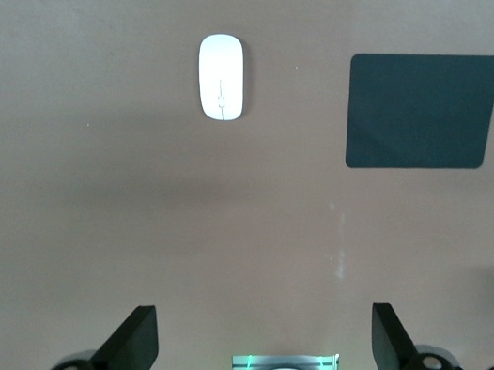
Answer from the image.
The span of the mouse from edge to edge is 5.9 cm.
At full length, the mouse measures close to 11.3 cm.
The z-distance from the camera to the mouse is 48.3 cm.
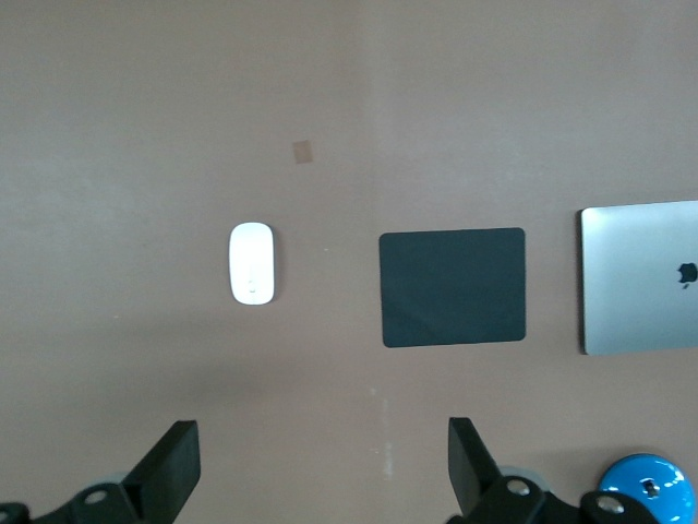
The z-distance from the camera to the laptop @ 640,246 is 59.8 cm.
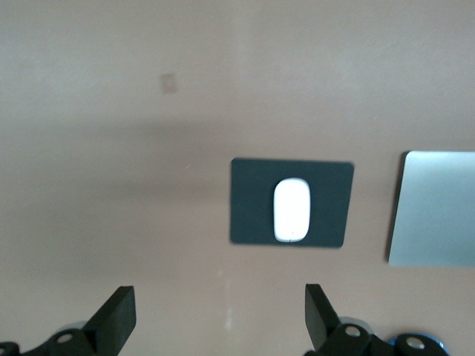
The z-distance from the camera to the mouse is 48.9 cm.
